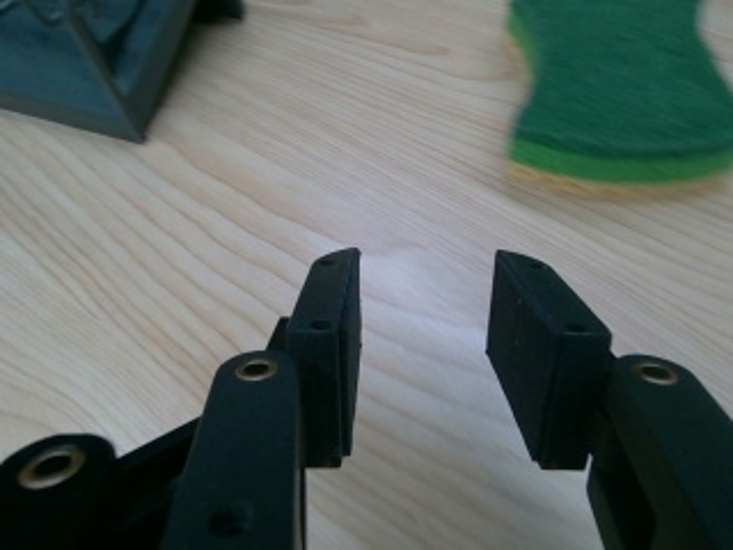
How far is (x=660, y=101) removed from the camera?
159mm

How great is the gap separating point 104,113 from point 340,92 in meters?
0.10

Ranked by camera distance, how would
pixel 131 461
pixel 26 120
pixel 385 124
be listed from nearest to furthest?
pixel 131 461 → pixel 385 124 → pixel 26 120

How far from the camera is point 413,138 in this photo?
0.657ft

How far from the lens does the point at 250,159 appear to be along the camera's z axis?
0.673 ft

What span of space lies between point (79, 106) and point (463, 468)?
205 mm

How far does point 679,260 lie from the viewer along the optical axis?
0.521ft

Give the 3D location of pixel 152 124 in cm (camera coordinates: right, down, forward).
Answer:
(-9.5, -6.6, 22.3)

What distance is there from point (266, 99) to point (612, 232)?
15.4cm

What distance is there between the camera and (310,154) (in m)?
0.20

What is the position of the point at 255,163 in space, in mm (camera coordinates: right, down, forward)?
(-45, -45, 203)

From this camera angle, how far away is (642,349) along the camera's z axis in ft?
0.48

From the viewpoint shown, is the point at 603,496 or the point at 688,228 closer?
the point at 603,496

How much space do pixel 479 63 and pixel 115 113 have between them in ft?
0.51

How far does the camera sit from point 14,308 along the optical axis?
18.0 cm

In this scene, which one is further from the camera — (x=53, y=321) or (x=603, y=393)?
(x=53, y=321)

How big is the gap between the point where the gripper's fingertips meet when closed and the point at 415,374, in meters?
0.04

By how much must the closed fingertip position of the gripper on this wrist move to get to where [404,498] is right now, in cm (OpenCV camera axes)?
(-0.3, 5.4, 2.1)

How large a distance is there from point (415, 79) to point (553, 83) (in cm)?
7.0

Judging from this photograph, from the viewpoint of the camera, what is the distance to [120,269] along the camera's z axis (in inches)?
7.23

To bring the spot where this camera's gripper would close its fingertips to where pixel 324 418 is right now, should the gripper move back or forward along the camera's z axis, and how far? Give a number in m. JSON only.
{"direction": "back", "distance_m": 0.034}

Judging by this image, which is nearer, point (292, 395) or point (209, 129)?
point (292, 395)

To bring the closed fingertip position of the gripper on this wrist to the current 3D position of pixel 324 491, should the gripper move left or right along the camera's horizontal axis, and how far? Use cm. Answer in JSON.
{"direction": "left", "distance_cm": 2.5}

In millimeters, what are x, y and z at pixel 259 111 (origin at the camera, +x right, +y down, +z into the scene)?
(-46, -72, 220)

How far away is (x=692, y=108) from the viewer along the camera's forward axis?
0.16 meters

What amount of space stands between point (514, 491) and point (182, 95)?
213 mm

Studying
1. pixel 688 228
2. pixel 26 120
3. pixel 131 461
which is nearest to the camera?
pixel 131 461
